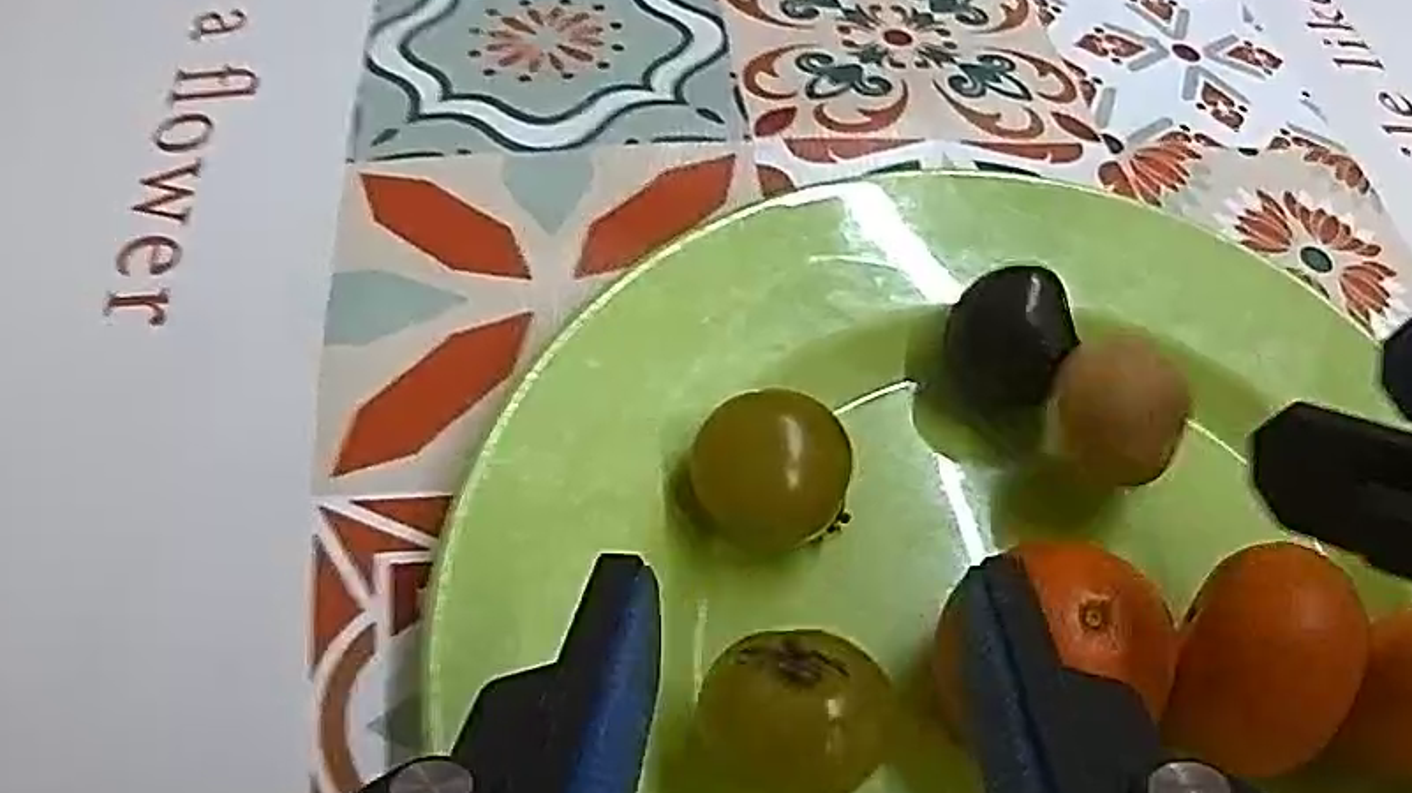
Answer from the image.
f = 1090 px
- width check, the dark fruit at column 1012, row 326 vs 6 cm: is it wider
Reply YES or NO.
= NO
